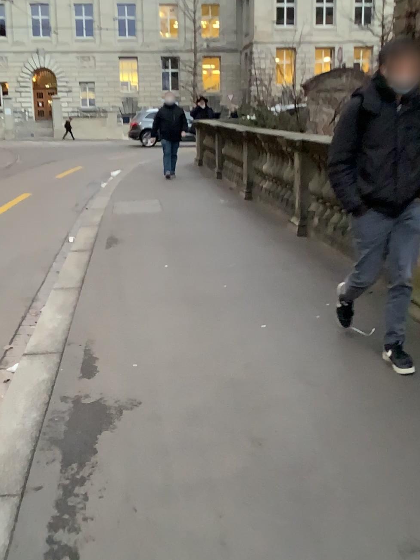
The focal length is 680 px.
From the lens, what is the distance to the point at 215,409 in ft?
10.9

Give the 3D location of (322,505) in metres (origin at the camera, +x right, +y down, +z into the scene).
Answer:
(0.41, 0.82, 2.52)

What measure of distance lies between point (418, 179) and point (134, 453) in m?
2.01

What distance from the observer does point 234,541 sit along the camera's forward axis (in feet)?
7.66

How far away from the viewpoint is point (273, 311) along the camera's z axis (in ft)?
15.6

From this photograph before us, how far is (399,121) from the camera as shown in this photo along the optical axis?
11.6ft

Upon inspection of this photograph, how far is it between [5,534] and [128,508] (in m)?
0.44

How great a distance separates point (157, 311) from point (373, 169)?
194 centimetres

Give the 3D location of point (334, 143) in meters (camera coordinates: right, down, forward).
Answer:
(0.67, -0.73, 3.69)

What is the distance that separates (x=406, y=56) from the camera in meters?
3.55

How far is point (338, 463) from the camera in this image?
2.80 metres

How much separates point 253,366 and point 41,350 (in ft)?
4.53

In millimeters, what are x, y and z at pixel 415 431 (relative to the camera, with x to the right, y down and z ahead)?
(899, 662, 3029)

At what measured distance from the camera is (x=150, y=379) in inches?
146

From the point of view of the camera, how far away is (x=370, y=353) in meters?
3.95

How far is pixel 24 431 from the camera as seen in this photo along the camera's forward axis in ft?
10.4
